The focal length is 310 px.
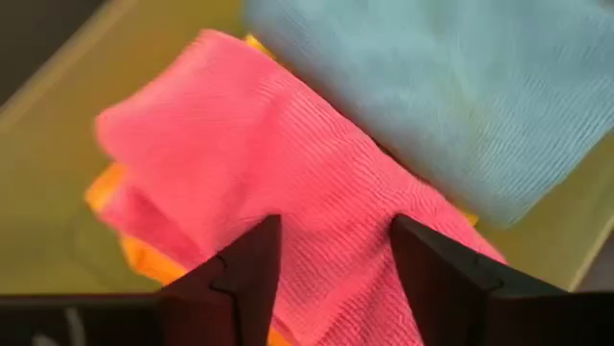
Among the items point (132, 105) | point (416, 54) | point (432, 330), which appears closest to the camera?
point (432, 330)

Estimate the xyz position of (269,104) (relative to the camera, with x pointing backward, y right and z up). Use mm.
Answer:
(-102, -13, 23)

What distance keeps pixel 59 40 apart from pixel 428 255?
0.196m

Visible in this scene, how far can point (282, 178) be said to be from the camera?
0.339ft

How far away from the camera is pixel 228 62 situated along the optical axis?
0.338 feet

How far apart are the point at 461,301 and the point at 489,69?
0.329 feet

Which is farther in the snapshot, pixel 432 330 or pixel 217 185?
pixel 217 185

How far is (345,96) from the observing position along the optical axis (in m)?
0.120

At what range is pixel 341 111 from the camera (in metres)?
0.124

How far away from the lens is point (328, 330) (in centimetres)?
10.3

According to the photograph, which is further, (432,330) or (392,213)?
(392,213)

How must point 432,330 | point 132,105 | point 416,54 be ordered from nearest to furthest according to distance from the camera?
point 432,330 → point 132,105 → point 416,54

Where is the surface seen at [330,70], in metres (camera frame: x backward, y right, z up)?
(-0.118, 0.008, 0.040)

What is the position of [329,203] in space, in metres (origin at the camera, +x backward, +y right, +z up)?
(-0.104, 0.007, -0.009)

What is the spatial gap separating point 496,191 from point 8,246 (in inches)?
8.56

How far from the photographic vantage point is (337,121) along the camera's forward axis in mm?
105

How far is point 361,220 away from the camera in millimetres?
104

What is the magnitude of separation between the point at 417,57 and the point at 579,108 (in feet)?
0.219

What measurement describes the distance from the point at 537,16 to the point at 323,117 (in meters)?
0.097

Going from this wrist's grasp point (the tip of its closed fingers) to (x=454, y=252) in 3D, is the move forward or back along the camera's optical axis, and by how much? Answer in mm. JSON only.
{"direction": "back", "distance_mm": 34}

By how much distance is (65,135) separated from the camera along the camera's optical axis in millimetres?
149

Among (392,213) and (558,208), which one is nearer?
(392,213)

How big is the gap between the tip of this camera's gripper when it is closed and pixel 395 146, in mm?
43

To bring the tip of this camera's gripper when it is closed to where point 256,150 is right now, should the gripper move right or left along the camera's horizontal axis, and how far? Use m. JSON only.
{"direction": "left", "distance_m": 0.028}

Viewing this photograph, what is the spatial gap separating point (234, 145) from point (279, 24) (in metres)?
0.050

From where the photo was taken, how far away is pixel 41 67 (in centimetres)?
15.3

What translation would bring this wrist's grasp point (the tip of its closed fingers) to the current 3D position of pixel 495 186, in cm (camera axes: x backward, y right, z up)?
(-1.7, 6.6, 1.5)
